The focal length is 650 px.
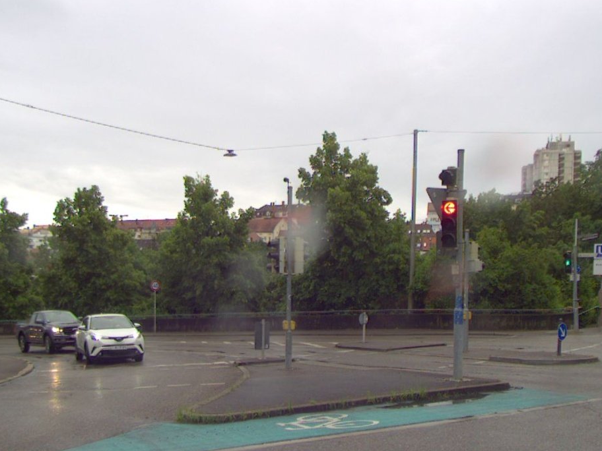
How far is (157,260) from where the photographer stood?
133 ft

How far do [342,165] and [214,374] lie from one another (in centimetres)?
2331

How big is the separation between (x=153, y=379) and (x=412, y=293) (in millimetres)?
20655

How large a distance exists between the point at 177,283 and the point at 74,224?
807cm

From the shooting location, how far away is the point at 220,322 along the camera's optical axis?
123 feet

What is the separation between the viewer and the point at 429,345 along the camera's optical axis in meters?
19.4

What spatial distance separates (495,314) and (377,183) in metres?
9.60

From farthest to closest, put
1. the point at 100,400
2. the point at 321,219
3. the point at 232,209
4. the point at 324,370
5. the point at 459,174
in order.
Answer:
the point at 232,209 → the point at 321,219 → the point at 324,370 → the point at 459,174 → the point at 100,400

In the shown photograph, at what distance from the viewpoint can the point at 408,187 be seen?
3286cm

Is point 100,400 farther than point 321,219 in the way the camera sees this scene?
No

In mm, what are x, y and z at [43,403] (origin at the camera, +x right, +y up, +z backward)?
(-4071, -2702, -9820)

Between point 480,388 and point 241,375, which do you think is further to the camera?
point 241,375

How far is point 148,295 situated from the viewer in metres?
41.8

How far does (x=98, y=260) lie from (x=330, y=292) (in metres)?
17.6

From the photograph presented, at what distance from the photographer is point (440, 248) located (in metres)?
12.0

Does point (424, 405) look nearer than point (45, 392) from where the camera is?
Yes

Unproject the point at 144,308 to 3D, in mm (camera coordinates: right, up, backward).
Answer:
(-9901, -4965, -40021)

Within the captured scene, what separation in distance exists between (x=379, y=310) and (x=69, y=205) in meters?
24.1

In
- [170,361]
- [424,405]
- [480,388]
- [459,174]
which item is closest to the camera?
[424,405]

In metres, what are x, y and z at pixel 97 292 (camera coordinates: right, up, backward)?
(-14.11, -4.39, -43.83)

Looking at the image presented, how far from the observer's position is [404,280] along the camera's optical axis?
3279cm

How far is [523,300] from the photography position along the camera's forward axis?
3002 centimetres

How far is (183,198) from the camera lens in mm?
39970
